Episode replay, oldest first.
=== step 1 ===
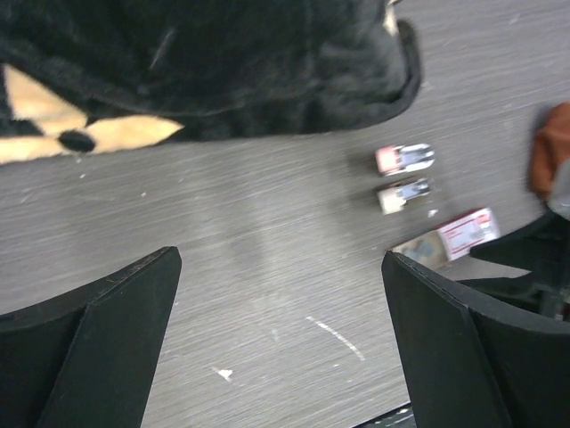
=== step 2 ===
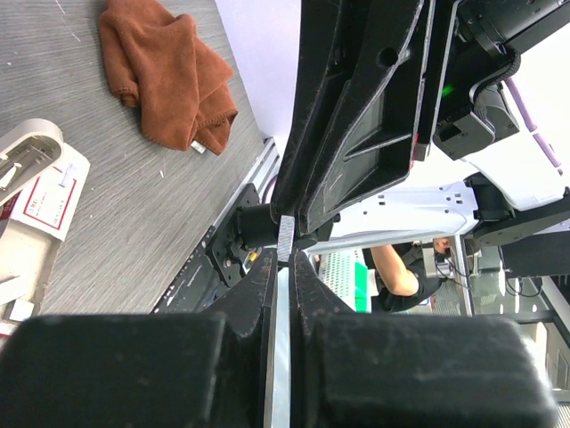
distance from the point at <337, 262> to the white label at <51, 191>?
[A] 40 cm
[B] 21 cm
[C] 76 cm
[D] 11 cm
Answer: [C]
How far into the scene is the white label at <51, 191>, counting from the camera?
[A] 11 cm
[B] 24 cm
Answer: [B]
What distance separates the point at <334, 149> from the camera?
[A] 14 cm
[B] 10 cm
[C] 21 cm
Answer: [A]
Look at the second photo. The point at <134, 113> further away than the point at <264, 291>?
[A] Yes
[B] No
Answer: [A]
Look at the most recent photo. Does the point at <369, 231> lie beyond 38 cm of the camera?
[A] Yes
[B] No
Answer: [A]
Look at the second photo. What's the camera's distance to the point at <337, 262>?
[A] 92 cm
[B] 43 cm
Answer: [A]
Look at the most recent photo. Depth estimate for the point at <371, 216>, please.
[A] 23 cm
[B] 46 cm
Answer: [B]
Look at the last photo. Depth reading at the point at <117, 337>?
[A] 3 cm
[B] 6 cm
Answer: [A]
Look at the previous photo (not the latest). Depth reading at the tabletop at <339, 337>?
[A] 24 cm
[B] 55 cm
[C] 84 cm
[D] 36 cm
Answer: [D]
